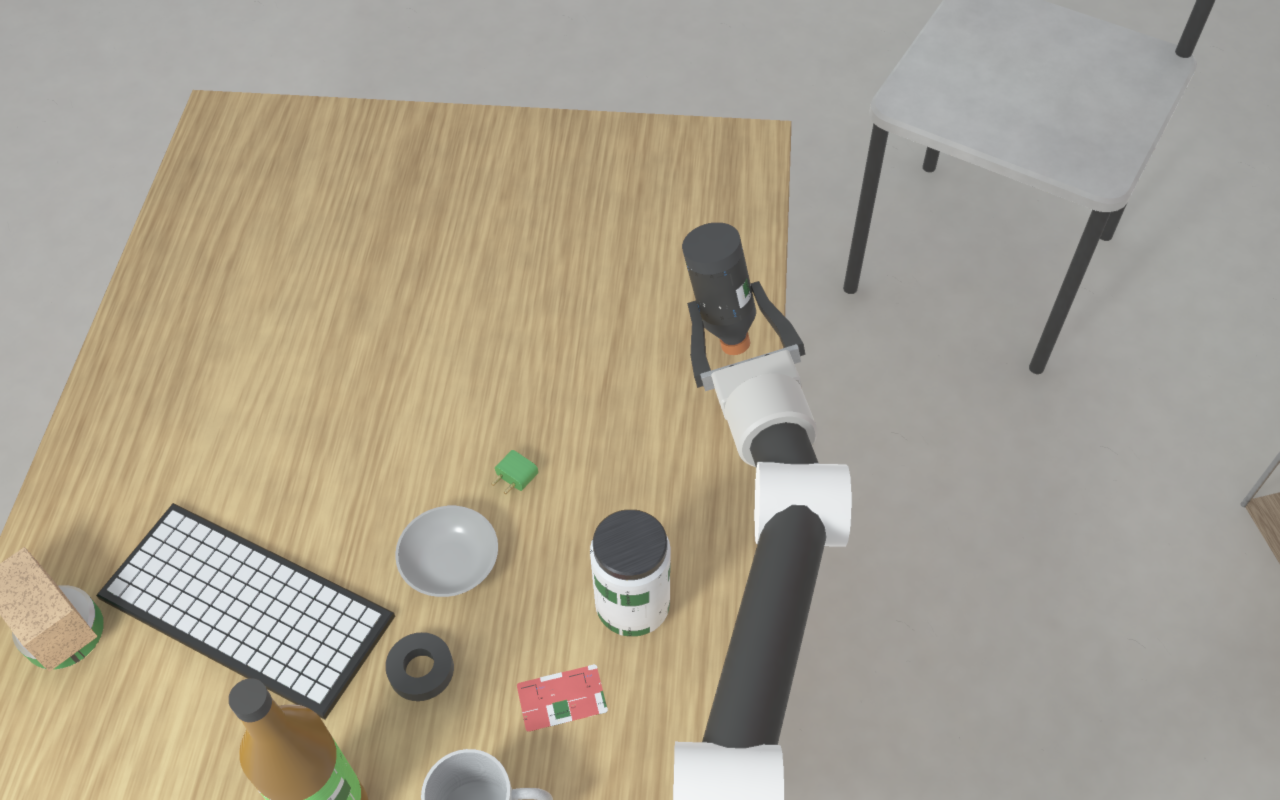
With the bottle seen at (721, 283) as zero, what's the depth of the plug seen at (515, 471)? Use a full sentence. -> The plug seen at (515, 471) is farther from the camera than the bottle seen at (721, 283) by 0.25 m.
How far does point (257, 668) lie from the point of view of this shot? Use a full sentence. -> In this image, the depth of point (257, 668) is roughly 1.31 m.
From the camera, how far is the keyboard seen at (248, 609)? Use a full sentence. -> Looking through the camera, the keyboard seen at (248, 609) is about 1.35 m away.
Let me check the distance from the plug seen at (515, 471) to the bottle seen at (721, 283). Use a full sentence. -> A string stretched from the plug seen at (515, 471) to the bottle seen at (721, 283) would measure 0.38 m.
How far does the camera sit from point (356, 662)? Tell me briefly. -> The z-distance from the camera to point (356, 662) is 1.31 m.
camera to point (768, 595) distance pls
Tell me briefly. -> The camera is separated from point (768, 595) by 0.96 m.
